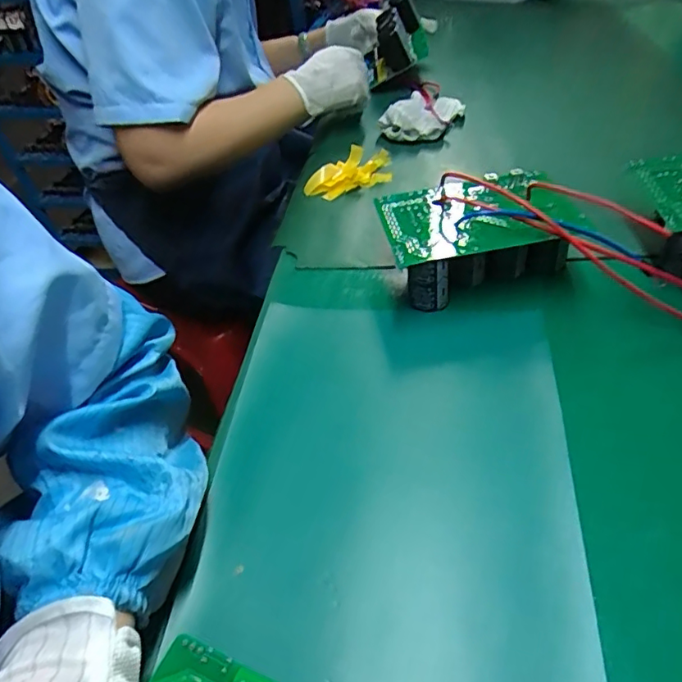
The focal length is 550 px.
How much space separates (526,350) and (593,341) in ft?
0.16

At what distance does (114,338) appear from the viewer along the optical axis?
328mm

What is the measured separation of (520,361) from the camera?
41.4cm

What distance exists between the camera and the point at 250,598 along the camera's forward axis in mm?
313

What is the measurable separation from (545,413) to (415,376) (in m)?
0.10

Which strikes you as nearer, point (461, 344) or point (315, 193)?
point (461, 344)

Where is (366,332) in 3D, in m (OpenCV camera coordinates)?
(0.021, -0.007, 0.458)

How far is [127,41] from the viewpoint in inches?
21.98

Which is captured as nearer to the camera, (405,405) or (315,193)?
(405,405)

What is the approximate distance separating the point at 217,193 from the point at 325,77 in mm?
213

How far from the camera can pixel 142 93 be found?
0.58 meters

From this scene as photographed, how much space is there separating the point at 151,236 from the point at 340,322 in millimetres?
414

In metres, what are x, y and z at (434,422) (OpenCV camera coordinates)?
(0.069, 0.061, 0.408)

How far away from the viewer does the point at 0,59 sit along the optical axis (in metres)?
1.37

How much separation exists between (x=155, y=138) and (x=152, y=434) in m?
0.40

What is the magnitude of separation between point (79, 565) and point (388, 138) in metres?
0.61

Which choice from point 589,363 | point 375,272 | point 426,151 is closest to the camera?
point 589,363

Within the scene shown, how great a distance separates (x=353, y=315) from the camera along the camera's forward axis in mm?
465

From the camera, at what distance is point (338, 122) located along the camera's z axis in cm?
71.4

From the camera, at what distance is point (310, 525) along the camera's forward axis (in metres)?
0.36

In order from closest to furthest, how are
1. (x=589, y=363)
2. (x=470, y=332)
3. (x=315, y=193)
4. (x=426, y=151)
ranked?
(x=589, y=363), (x=470, y=332), (x=315, y=193), (x=426, y=151)

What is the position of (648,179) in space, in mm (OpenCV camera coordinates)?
(287, -151, 513)

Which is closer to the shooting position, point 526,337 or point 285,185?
point 526,337
